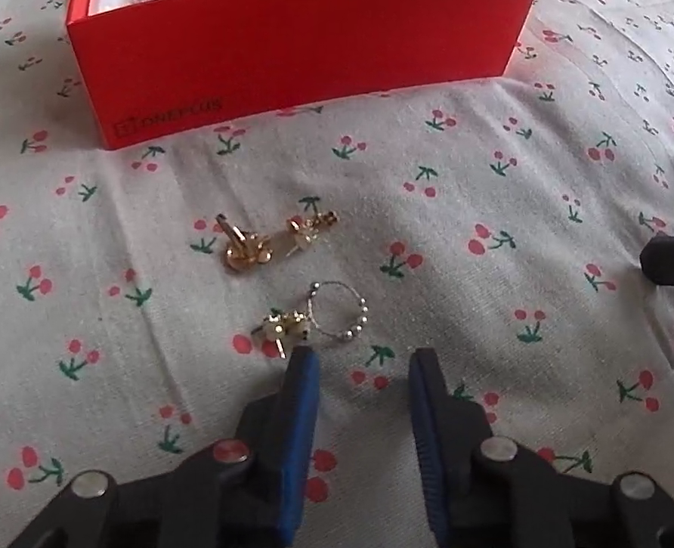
What's the camera's distance to the spot at pixel [138, 132] in millimeters? Tell me briefly.
152 mm, roughly.
What's the distance to the spot at pixel [487, 394] from the camera position in millimeters? Answer in a sentence.
It's about 120 mm away.
Depth-wise, how much farther is the spot at pixel [559, 102] than the spot at pixel [109, 388] in millimeters? Answer in a sentence.
My estimate is 72 mm.
